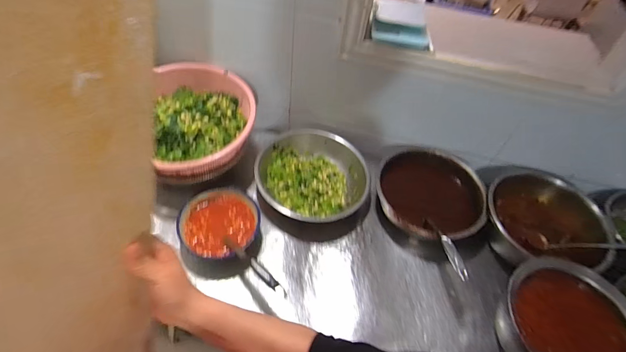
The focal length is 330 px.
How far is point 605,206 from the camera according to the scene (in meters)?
0.78

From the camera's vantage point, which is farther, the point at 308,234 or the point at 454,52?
the point at 454,52

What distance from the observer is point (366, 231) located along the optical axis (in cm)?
84.8

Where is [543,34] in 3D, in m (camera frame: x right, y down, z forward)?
(0.678, -0.417, 0.975)

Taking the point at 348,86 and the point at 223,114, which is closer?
the point at 223,114

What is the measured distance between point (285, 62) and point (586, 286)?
835 millimetres

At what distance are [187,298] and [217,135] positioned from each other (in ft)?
1.67

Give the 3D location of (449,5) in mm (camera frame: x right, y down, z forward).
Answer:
(701, -874, 1696)

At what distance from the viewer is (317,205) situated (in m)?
0.86

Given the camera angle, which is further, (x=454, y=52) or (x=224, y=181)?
(x=454, y=52)

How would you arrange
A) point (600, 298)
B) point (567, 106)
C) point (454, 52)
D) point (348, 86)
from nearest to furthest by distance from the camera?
1. point (600, 298)
2. point (567, 106)
3. point (348, 86)
4. point (454, 52)

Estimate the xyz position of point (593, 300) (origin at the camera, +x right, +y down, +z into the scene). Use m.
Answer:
(0.550, 0.244, 0.648)

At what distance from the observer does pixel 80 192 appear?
0.947 feet

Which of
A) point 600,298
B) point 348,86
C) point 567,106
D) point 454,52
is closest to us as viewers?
point 600,298

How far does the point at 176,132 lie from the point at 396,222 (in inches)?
22.25

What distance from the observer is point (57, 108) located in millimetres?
252

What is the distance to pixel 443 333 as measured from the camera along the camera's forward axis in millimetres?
704

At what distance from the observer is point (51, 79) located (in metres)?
0.24

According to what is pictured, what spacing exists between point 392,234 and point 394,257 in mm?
63

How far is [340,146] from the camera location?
3.107 feet

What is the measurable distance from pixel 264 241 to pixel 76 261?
0.53 meters

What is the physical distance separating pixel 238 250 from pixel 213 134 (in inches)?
12.17

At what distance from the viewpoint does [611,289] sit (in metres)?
0.61
